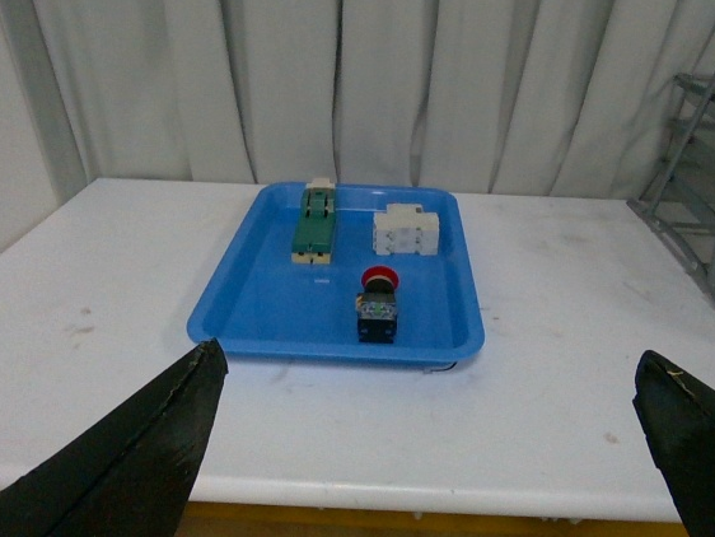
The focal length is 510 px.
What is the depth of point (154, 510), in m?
0.077
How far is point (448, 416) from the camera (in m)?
0.407
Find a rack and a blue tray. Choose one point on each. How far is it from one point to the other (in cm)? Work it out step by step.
Rack: at (711, 213), depth ~ 57.5 cm
Blue tray: at (265, 304), depth ~ 52.2 cm
Difference across the image ~ 50.7 cm
Depth difference = 57.5 - 52.2 = 5.3 cm
Distance = sqrt(difference across the image**2 + depth difference**2) = sqrt(50.7**2 + 5.3**2) = 51.0 cm
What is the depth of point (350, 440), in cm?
38.5
